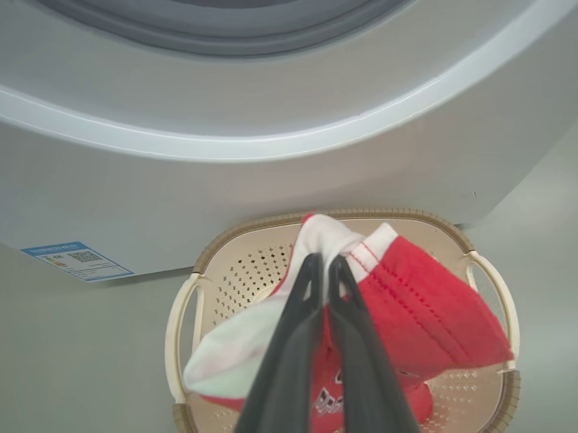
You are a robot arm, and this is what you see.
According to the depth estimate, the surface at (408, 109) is 0.22 m from the camera.
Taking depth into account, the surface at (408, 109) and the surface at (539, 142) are 0.16 m apart.
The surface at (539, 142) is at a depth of 0.26 m.
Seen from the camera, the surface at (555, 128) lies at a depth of 0.24 m.
